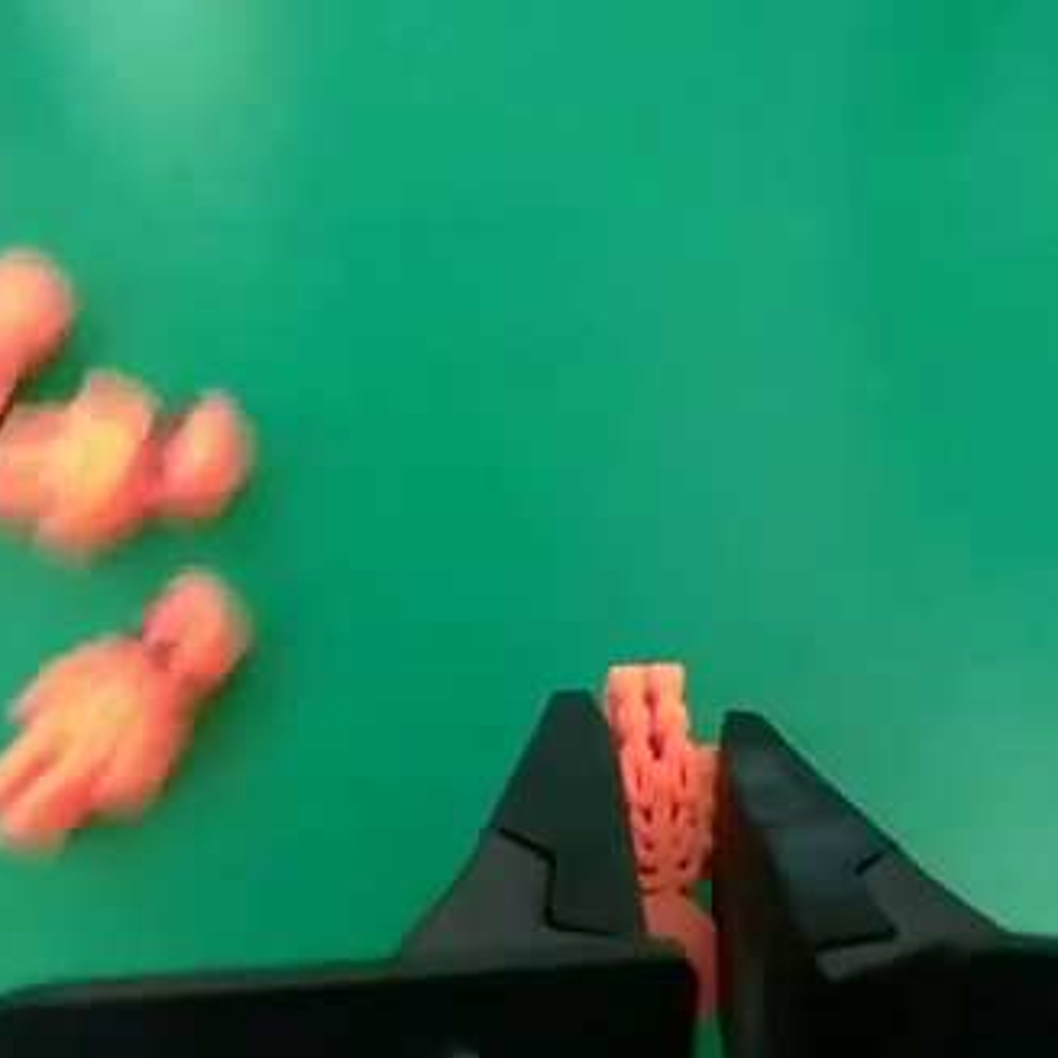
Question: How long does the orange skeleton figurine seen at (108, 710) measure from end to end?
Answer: 42 mm

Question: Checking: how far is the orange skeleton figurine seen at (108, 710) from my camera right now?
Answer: 130 mm

